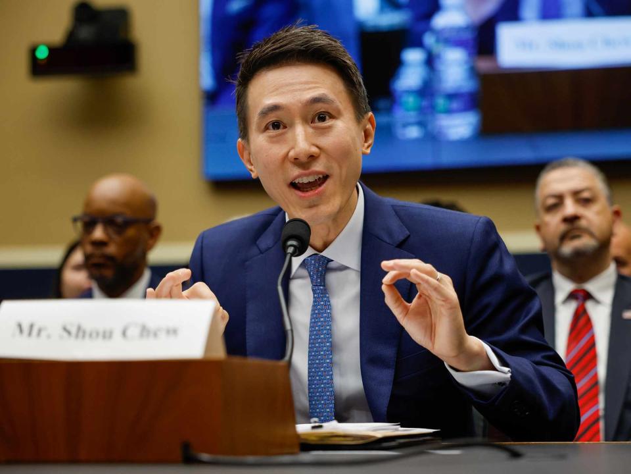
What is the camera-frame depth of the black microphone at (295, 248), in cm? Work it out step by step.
Edges: (305, 222), (284, 360)
Actual size parallel to the image plane ~ 23.1 cm
Size in pixels = sqrt((305 - 284)**2 + (360 - 222)**2) = 140 px
Focal length ~ 1650 px
Depth = focal length * actual size / size in pixels = 1650 * 23.1 / 140 = 272.2 cm
